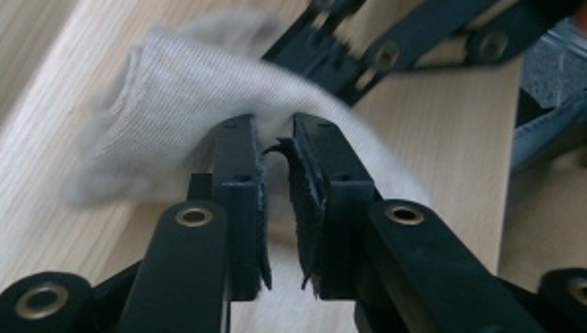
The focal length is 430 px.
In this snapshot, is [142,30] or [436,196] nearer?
[142,30]

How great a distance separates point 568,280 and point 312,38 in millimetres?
73

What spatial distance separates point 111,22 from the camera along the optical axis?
141 mm

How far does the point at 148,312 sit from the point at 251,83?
55 mm

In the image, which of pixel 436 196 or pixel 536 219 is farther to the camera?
pixel 536 219

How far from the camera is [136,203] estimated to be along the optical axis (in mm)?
129

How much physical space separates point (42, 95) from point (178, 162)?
6.4 cm

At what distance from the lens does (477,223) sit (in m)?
0.17

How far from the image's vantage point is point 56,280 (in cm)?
5.8

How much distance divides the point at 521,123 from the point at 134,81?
261 mm

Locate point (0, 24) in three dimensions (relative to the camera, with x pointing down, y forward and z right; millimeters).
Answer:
(-46, 128, -95)

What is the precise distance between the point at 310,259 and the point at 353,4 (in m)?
0.07

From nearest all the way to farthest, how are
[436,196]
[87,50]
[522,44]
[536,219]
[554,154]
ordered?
[522,44]
[87,50]
[436,196]
[536,219]
[554,154]

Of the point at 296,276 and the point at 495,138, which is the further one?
the point at 495,138

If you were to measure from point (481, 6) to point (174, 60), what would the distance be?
6.8 centimetres

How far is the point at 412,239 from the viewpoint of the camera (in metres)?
0.07

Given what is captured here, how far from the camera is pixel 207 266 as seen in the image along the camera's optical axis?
0.06 metres

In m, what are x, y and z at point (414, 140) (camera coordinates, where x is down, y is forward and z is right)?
(-0.010, 0.171, 0.046)

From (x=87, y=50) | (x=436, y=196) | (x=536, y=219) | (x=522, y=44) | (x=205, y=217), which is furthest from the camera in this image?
(x=536, y=219)

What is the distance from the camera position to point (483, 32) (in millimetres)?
100

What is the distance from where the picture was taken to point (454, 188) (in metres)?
0.17

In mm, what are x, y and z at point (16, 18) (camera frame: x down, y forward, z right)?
(-49, 130, -91)

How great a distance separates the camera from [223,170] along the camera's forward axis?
75 millimetres
